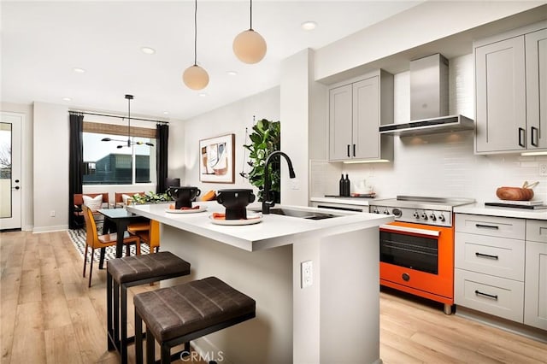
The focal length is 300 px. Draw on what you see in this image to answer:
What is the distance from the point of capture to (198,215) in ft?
5.75

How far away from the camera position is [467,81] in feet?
9.85

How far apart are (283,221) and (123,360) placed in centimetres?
120

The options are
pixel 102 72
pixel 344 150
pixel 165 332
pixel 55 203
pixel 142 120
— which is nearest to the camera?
pixel 165 332

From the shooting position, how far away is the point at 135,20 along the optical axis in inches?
122

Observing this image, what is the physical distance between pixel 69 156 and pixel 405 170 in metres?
6.88

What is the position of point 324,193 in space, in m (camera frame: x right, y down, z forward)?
(0.65, 0.15, 3.89)

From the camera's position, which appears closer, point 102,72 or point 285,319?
point 285,319

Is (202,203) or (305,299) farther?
(202,203)

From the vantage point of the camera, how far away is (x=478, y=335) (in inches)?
88.7

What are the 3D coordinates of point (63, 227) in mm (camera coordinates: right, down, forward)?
(-4638, 1011, 6688)

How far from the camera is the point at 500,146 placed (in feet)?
8.29

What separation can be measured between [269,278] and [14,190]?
737cm

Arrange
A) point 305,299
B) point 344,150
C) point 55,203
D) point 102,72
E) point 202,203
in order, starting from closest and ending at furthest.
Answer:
point 305,299
point 202,203
point 344,150
point 102,72
point 55,203

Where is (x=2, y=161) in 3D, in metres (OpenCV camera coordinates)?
(-5.64, -0.44, 6.31)

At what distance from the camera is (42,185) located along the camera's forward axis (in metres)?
6.46

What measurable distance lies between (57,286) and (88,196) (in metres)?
4.09

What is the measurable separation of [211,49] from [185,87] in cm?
184

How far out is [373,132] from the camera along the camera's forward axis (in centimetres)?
342

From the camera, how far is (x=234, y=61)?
4.14 m

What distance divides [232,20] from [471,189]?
2.90 metres

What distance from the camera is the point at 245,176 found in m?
5.73

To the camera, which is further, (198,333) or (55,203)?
(55,203)
